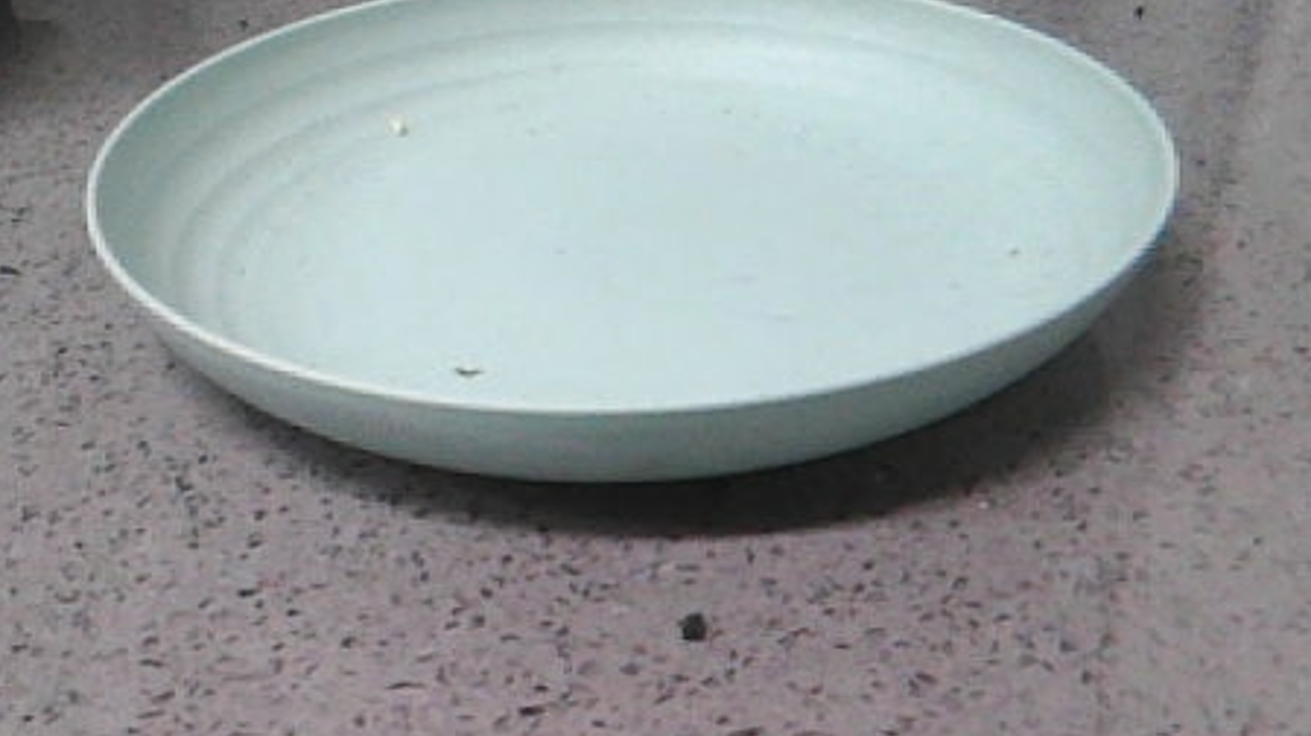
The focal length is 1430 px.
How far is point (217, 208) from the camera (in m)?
0.299
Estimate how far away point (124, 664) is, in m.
0.201
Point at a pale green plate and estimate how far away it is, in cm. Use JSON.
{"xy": [632, 205], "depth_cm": 30.3}
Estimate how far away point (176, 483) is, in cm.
23.6
